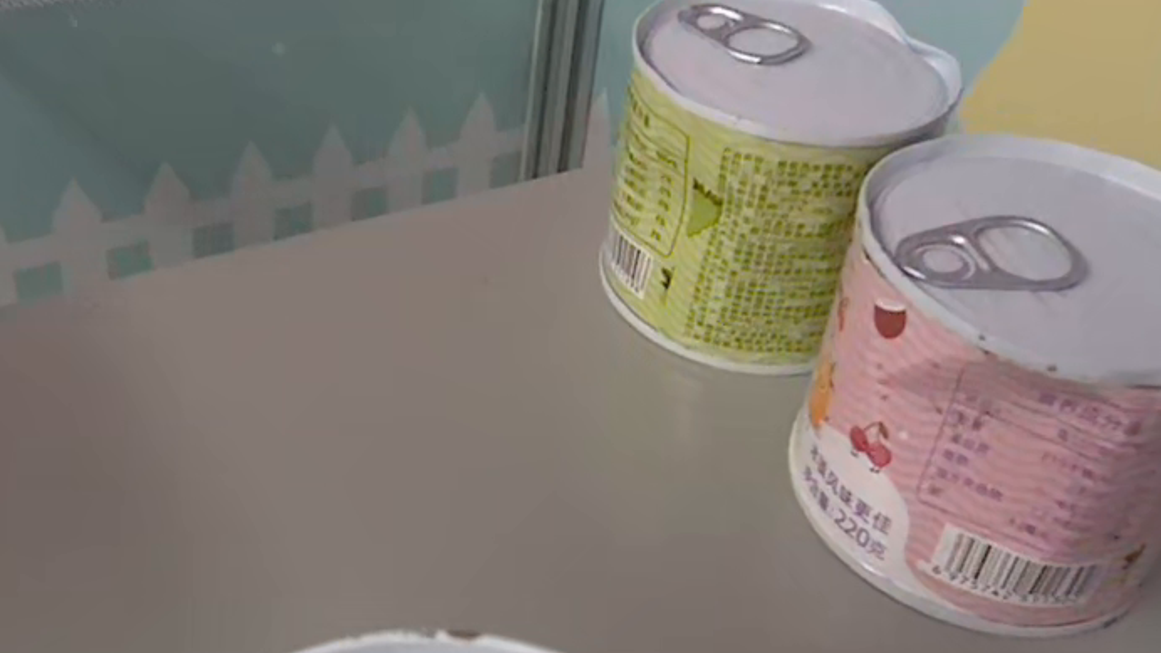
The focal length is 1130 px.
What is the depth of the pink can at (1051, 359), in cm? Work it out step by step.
Real span ≈ 9.3 cm
Opposite edges: (975, 627), (1110, 156)
Span in pixels = √((1110 − 975)² + (627 − 156)²) = 490 px
Distance from the camera = focal length × real span ÷ span in pixels = 1130 × 9.3 ÷ 490 = 21.4 cm
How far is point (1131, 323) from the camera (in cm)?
19.3
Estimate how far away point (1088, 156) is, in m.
0.231
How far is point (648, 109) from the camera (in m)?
0.260
